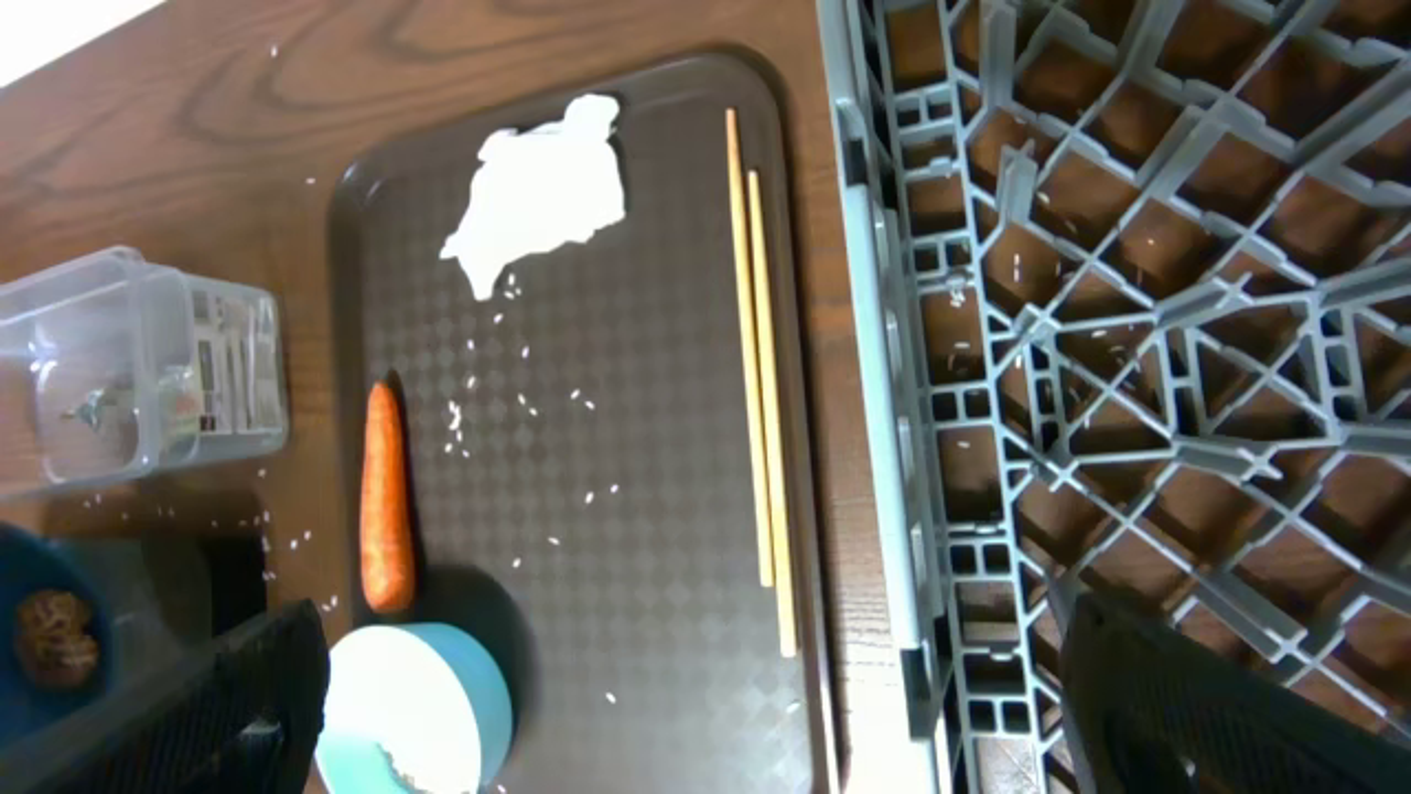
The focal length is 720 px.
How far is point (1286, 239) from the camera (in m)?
0.27
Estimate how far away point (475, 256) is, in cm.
42.4
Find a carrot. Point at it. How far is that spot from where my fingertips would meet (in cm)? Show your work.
Where the fingertips would meet: at (697, 655), depth ≈ 9.5 cm
Carrot: at (384, 530), depth ≈ 42.1 cm
Forward = object depth - fingertip depth = 42.1 - 9.5 = 32.6 cm
Right of the fingertips ≈ -18.5 cm
Down from the fingertips ≈ 4.7 cm
Total distance = √(forward² + right² + down²) = √(32.6² + (-18.5)² + 4.7²) = 37.8 cm
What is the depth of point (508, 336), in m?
0.41
